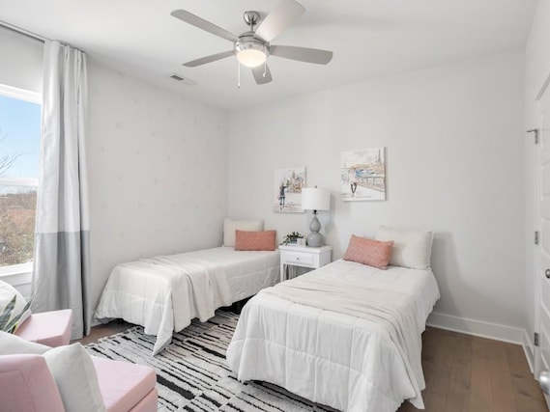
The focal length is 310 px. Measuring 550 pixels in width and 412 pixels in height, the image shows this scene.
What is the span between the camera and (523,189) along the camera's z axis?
9.02 feet

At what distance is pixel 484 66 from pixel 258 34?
88.7 inches

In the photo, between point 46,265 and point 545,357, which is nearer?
point 545,357

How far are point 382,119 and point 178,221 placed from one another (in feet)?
9.03

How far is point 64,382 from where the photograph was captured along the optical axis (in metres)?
1.07

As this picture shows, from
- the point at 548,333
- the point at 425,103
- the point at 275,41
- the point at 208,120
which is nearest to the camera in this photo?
the point at 548,333

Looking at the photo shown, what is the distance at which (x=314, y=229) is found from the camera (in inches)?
148

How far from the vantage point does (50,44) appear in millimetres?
2725

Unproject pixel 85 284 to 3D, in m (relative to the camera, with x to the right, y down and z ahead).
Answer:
(-1.76, 0.73, 2.91)

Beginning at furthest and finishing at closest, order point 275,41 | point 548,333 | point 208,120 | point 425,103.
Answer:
point 208,120 > point 425,103 > point 275,41 > point 548,333

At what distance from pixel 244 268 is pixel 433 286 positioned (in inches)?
74.7

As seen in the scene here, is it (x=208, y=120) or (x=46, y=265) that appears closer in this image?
(x=46, y=265)

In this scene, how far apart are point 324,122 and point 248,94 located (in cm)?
105

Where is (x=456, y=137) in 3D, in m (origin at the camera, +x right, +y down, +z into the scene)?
(1.80, -0.68, 3.05)

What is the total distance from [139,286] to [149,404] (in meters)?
1.59

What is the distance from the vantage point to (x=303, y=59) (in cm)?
235

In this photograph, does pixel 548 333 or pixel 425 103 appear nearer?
pixel 548 333

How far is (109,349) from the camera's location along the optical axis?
2.65 m

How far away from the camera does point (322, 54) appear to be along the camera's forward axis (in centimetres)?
224

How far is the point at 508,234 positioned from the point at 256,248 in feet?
8.86

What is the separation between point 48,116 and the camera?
2729 millimetres

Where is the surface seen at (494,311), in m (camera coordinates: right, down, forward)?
(2.05, 0.98, 2.88)

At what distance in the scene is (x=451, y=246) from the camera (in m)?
3.08
